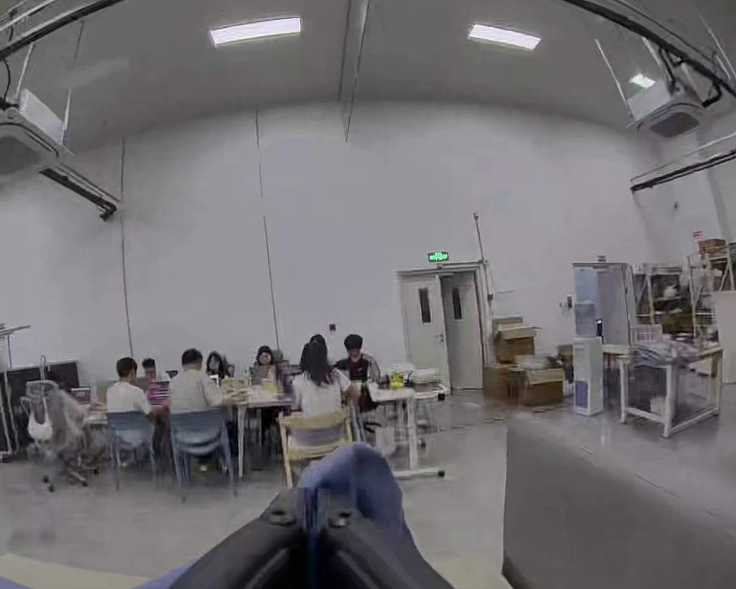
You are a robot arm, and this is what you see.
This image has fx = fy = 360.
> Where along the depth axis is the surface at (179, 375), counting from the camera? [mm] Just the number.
2769
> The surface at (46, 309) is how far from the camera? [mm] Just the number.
4849
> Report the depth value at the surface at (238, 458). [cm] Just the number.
294.2
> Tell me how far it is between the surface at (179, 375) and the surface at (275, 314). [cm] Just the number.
278.7
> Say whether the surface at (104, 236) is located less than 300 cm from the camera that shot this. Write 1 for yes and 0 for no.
0
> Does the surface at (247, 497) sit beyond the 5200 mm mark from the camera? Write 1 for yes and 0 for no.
0
